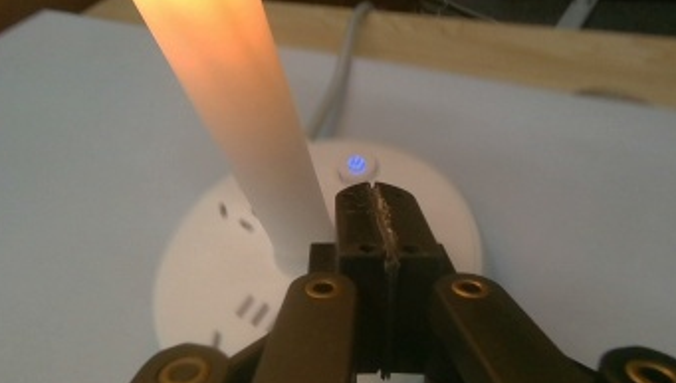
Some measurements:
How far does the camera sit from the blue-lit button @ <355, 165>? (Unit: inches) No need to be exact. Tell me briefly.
From the viewpoint of this photo, the blue-lit button @ <355, 165> is 7 in away.

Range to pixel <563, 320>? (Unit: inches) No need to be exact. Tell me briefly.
Relative to the camera, pixel <563, 320> sits at a depth of 6 in.

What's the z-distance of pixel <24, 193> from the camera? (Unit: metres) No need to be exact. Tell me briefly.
Pixel <24, 193> lies at roughly 0.25 m from the camera.

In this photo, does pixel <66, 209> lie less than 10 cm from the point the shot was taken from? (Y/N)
N.

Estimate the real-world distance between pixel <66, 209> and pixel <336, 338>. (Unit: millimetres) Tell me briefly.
The vector from pixel <66, 209> to pixel <336, 338> has a length of 229 mm.

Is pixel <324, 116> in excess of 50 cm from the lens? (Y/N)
N.

